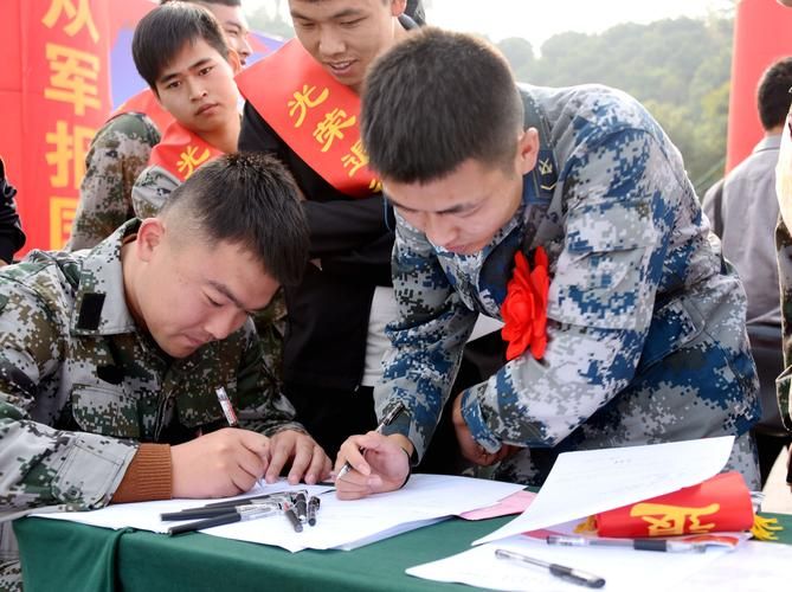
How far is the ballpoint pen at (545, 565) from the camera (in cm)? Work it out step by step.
Edges: (495, 550), (604, 586)
Physical span across the view ≈ 11.4 cm
Span in pixels = sqrt((604 - 495)^2 + (586 - 550)^2) = 115 px
Focal length ≈ 950 px
Depth = focal length * physical span / span in pixels = 950 * 11.4 / 115 = 94.2 cm
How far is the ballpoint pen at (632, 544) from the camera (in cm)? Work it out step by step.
Edges: (546, 541), (707, 547)
Physical span across the view ≈ 17.4 cm
Span in pixels = sqrt((707 - 546)^2 + (547 - 541)^2) = 161 px
Depth = focal length * physical span / span in pixels = 950 * 17.4 / 161 = 102.7 cm
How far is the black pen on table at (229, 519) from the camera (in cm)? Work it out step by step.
Edges: (167, 531), (276, 507)
Physical span across the view ≈ 13.9 cm
Span in pixels = sqrt((276 - 167)^2 + (531 - 507)^2) = 112 px
Depth = focal length * physical span / span in pixels = 950 * 13.9 / 112 = 117.9 cm
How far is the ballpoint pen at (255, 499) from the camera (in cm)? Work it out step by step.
Edges: (205, 505), (307, 493)
Physical span across the view ≈ 14.2 cm
Span in pixels = sqrt((307 - 205)^2 + (505 - 493)^2) = 103 px
Depth = focal length * physical span / span in pixels = 950 * 14.2 / 103 = 131.0 cm
